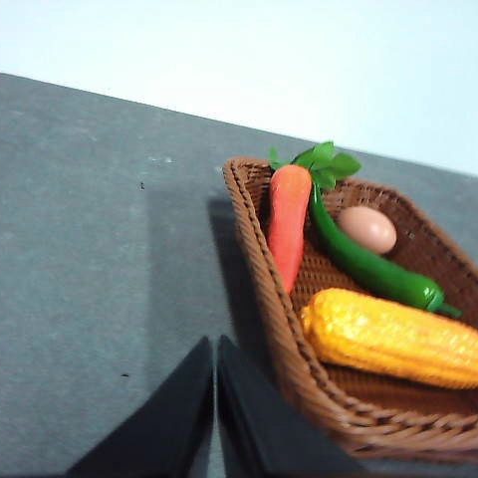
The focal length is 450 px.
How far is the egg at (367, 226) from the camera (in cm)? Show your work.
Actual span ≈ 5.8 cm
Endpoints: (343, 209), (395, 245)
Apparent span = sqrt((395 - 343)^2 + (245 - 209)^2) = 63 px
Depth = focal length * actual span / apparent span = 450 * 5.8 / 63 = 41.4 cm
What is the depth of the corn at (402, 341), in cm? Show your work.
Actual span ≈ 4.5 cm
Endpoints: (394, 376), (411, 308)
Apparent span = sqrt((411 - 394)^2 + (376 - 308)^2) = 70 px
Depth = focal length * actual span / apparent span = 450 * 4.5 / 70 = 28.9 cm
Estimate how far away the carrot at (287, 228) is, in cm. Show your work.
Actual span ≈ 3.0 cm
Endpoints: (269, 227), (304, 229)
Apparent span = sqrt((304 - 269)^2 + (229 - 227)^2) = 35 px
Depth = focal length * actual span / apparent span = 450 * 3.0 / 35 = 38.6 cm
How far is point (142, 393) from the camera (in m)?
0.258
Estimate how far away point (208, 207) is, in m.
0.468
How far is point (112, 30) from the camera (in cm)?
63.4
